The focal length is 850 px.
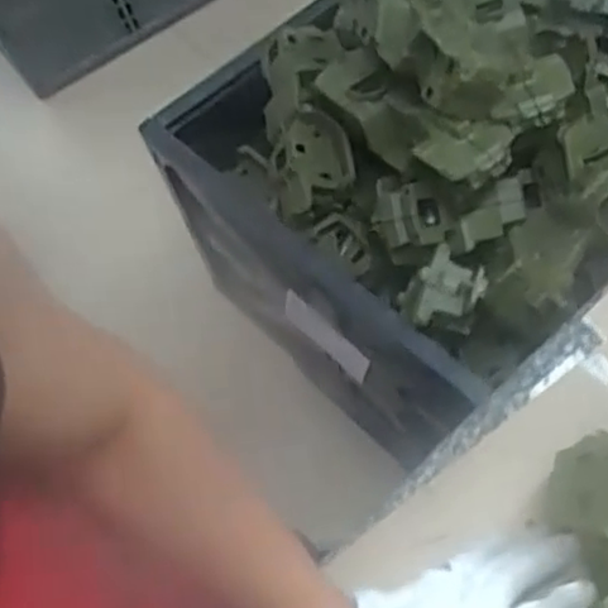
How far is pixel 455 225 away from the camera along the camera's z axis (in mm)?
705

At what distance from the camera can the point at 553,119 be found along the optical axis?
65.6cm

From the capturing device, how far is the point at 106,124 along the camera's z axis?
1744 millimetres

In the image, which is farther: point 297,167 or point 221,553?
point 297,167

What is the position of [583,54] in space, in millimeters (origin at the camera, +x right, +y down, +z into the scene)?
(248, -221, 719)

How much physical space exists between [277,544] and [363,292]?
28.6 cm

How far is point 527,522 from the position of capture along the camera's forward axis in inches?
22.02

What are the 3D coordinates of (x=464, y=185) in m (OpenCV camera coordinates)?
(0.127, -0.093, 0.649)

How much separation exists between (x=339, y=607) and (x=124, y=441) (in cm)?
15.7

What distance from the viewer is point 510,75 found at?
2.126 ft

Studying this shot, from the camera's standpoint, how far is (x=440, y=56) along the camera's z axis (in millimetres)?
625

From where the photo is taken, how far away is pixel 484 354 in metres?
0.746

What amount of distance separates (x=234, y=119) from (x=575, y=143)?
0.325 metres

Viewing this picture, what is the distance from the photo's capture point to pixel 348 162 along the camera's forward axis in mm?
739

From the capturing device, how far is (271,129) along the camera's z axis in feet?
2.536

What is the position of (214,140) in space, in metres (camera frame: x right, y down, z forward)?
(-0.079, -0.156, 0.843)

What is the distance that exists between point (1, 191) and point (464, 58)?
1.376 m

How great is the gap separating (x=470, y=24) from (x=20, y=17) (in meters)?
1.189

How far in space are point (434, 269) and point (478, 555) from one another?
0.237 m
